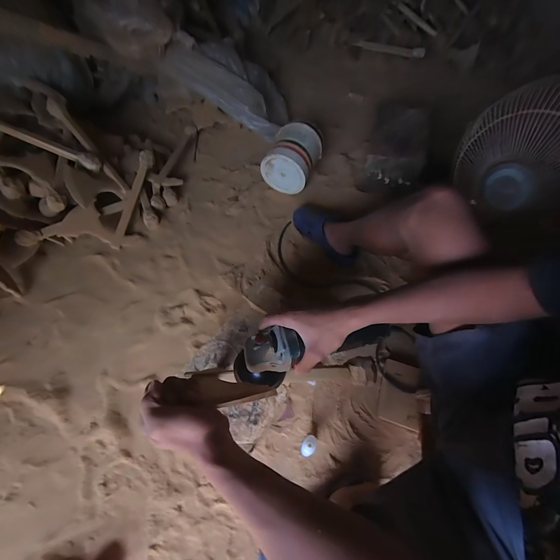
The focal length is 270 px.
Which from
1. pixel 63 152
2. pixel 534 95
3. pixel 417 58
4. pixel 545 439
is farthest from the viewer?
pixel 417 58

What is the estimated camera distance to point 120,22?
84.5cm

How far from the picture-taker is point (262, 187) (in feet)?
3.50

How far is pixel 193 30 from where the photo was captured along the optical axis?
101.8cm

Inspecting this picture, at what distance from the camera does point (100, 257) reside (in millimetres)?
884

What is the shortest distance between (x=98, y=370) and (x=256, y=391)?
0.58 m

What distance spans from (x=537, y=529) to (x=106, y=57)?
1409 millimetres

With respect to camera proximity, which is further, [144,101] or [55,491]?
[144,101]

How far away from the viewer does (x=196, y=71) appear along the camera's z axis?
1021 millimetres

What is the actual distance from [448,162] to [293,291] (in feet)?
2.53

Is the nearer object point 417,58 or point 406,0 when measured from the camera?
point 406,0

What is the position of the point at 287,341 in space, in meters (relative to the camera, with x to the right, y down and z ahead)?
(0.012, 0.096, 0.415)

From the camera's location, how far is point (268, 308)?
628 mm

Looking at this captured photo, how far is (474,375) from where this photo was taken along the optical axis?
1.250 feet

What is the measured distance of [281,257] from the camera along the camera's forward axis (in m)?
0.90

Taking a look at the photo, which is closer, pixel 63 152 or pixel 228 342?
pixel 228 342

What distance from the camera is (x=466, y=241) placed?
0.41 m

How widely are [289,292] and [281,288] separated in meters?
0.03

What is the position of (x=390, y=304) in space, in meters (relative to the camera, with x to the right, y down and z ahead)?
(0.158, 0.034, 0.383)

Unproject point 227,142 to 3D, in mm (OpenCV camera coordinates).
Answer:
(-226, -585, 1143)

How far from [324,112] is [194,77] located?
63.3 cm

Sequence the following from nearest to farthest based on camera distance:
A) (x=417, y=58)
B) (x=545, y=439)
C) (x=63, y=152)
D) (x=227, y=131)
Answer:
(x=545, y=439), (x=63, y=152), (x=227, y=131), (x=417, y=58)

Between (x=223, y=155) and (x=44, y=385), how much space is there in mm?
974
